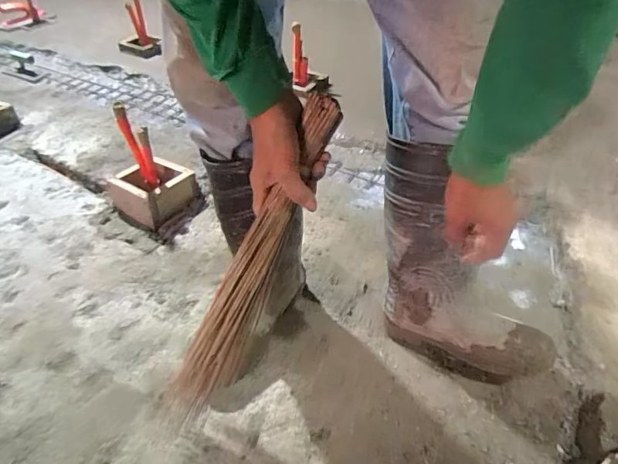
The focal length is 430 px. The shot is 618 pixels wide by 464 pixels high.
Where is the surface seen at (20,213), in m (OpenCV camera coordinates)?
(-0.722, -0.047, 1.086)

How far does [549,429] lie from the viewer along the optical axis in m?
0.679

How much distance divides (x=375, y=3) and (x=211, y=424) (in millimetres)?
636

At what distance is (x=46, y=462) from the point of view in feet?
2.079

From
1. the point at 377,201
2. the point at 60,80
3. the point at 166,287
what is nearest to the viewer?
the point at 166,287

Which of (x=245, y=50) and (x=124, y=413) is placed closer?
(x=245, y=50)

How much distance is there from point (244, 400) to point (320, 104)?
19.42 inches

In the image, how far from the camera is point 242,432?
2.198 ft

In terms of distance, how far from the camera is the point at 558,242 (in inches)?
38.47

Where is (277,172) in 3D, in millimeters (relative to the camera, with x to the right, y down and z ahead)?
(-33, -63, 464)

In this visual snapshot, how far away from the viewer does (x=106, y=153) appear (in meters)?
1.292

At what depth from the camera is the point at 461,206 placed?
488mm

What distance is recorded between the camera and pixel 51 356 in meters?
0.770

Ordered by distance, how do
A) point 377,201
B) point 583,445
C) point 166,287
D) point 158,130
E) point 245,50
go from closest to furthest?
1. point 245,50
2. point 583,445
3. point 166,287
4. point 377,201
5. point 158,130

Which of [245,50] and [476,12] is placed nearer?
[245,50]

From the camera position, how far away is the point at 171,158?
131.5cm

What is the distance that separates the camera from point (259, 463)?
0.637 m

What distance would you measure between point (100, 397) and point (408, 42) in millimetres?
707

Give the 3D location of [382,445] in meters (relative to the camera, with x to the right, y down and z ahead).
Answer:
(0.112, 0.323, 0.656)

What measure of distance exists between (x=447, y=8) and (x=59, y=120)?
1430mm

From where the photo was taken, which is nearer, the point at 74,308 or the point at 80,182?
the point at 74,308

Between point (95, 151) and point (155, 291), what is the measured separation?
2.134 feet

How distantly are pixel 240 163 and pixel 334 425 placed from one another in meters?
0.427
